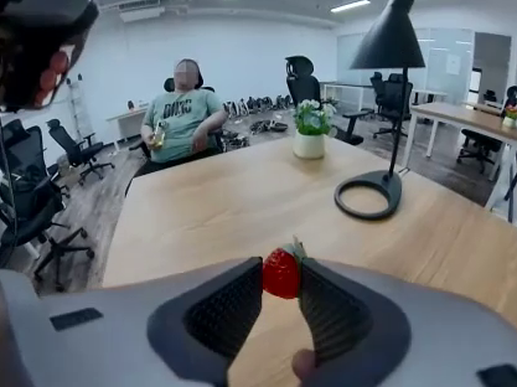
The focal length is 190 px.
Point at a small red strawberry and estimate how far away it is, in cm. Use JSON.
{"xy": [280, 272], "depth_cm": 8.5}
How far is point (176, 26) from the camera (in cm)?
357.8
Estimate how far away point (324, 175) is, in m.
0.512
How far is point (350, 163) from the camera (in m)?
0.568
